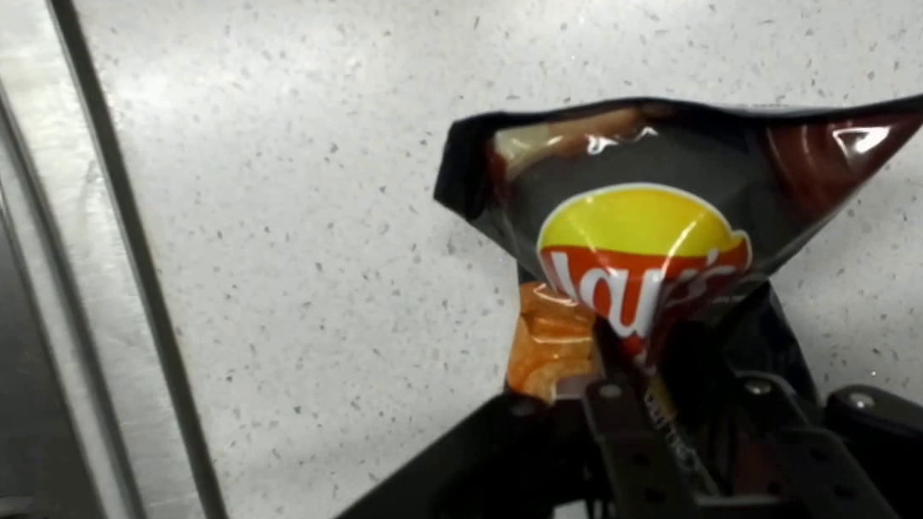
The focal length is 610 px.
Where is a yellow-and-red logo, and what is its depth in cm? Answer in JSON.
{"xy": [644, 251], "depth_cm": 13.3}
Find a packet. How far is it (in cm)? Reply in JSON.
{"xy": [647, 198], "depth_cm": 13.4}
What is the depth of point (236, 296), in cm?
22.1
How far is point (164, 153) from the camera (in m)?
0.21
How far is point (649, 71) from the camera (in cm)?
20.6
